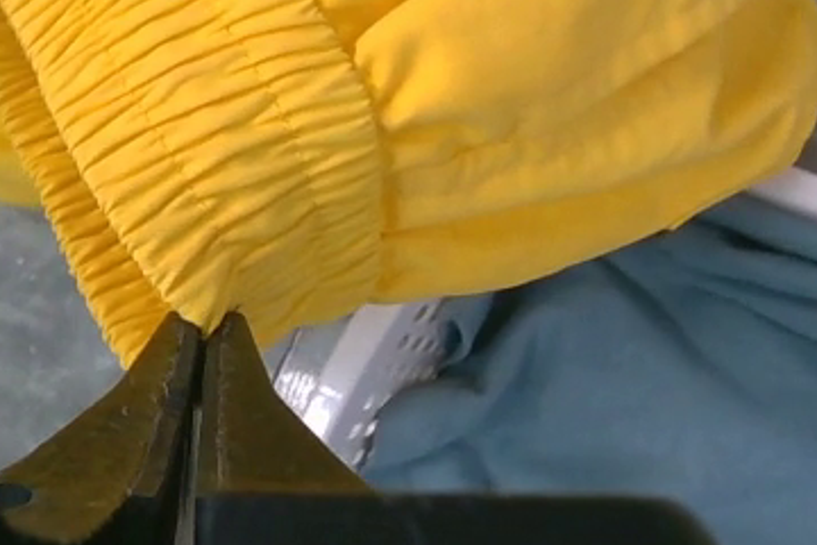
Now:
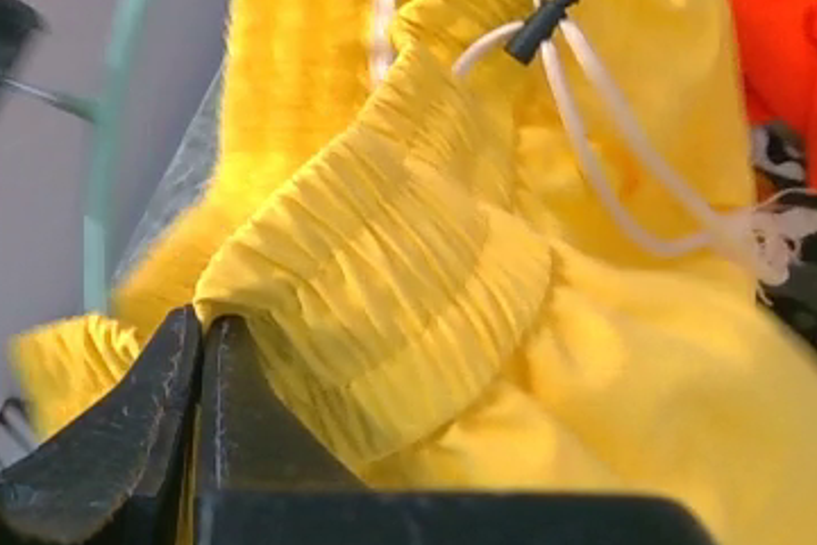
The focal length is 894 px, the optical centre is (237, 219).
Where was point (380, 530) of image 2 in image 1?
on the gripper
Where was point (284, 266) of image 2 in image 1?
moved
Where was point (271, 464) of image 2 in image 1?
on the gripper
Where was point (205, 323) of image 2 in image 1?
on the gripper
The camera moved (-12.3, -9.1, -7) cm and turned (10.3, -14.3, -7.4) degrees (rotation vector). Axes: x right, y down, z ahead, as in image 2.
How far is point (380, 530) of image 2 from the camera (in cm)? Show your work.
Match in image 1: it moves with the camera, so can't triangulate
Depth ≈ 3.3 cm
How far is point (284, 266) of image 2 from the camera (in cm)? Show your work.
Match in image 1: it moved, so can't triangulate
Depth ≈ 14.2 cm
